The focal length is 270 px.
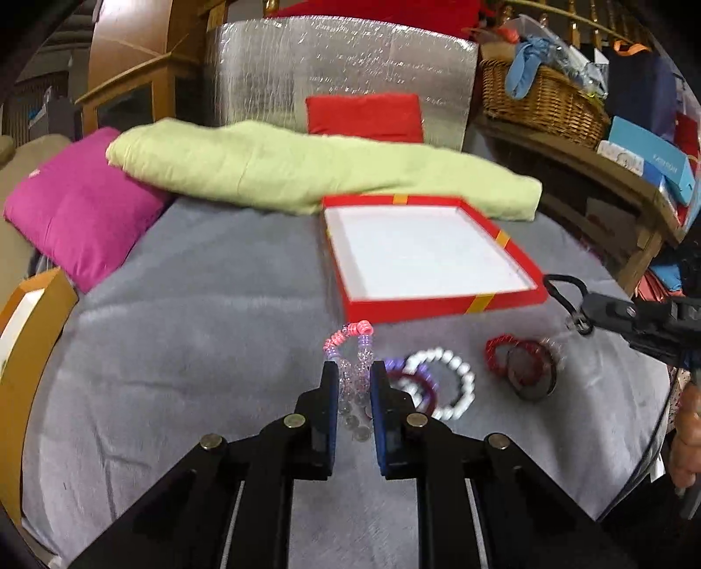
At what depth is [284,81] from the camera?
0.71 meters

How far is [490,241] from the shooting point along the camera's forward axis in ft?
1.27

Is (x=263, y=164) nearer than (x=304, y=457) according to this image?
No

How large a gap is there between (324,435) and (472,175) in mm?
562

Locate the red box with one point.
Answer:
(432, 302)

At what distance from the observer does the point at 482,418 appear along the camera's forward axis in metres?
0.18

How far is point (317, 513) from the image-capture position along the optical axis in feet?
0.42

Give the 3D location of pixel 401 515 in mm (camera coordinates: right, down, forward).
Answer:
(33, 138, 129)

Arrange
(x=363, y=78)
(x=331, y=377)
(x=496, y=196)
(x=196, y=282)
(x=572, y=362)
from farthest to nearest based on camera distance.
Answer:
(x=363, y=78) > (x=496, y=196) > (x=196, y=282) > (x=572, y=362) > (x=331, y=377)

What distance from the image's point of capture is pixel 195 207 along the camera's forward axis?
1.348 feet

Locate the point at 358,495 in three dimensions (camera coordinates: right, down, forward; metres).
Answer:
(0.005, 0.125, 0.139)

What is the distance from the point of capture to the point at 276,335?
23.6cm

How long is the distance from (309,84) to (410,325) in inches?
37.61

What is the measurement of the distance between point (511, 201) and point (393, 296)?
40.9 cm

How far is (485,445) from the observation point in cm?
6.5

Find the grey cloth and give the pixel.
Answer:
(197, 350)

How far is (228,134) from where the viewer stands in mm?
431

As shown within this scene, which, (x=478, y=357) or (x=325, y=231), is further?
(x=325, y=231)

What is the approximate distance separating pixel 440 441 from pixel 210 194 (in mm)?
455
